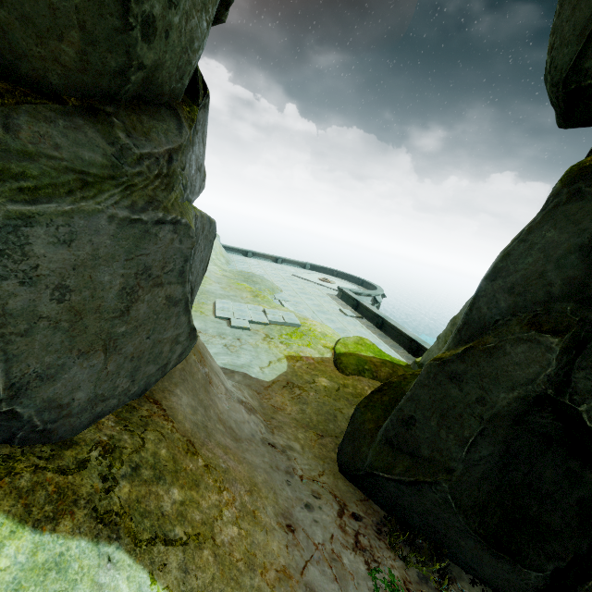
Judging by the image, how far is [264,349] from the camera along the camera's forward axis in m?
11.0

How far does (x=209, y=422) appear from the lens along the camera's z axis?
15.3ft

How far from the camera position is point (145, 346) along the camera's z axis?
3062mm

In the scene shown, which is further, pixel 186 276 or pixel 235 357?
pixel 235 357

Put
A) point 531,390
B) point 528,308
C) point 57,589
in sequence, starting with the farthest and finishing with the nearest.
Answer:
1. point 528,308
2. point 531,390
3. point 57,589

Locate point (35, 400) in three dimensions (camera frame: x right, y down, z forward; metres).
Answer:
(-2.00, 0.81, 2.27)

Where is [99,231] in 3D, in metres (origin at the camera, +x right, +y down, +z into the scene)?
(-1.41, -0.46, 2.12)

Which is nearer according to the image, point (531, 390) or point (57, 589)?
point (57, 589)

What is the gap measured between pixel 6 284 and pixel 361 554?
5.35 m

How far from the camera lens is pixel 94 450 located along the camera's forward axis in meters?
2.72

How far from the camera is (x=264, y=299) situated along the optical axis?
1759 centimetres

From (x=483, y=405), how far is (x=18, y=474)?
5248mm

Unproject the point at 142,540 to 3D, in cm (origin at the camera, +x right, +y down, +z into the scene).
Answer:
(-132, 211, 256)

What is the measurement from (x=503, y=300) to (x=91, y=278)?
209 inches

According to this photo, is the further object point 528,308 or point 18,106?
point 528,308

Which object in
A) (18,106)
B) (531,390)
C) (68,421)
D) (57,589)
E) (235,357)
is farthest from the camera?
(235,357)

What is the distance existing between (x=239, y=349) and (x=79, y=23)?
948cm

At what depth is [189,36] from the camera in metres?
2.41

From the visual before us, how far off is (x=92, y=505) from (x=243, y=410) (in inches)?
146

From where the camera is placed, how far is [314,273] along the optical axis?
1395 inches

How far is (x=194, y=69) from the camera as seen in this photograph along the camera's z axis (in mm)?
2811

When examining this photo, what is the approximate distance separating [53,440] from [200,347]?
340 cm

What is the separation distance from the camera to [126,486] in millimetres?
2740
